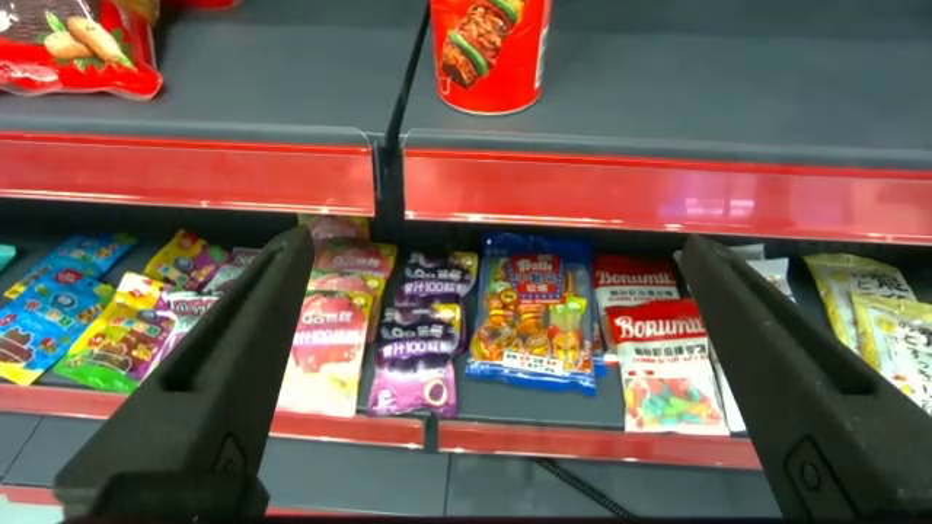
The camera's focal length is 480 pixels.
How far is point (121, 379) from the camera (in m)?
0.626
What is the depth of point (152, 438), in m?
0.069
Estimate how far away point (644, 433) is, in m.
0.570
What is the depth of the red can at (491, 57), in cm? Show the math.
Real size ~ 6.0 cm
Edges: (434, 57), (542, 57)
Size in pixels = 542 - 434 = 108 px
Depth = focal length * real size / size in pixels = 480 * 6.0 / 108 = 26.7 cm
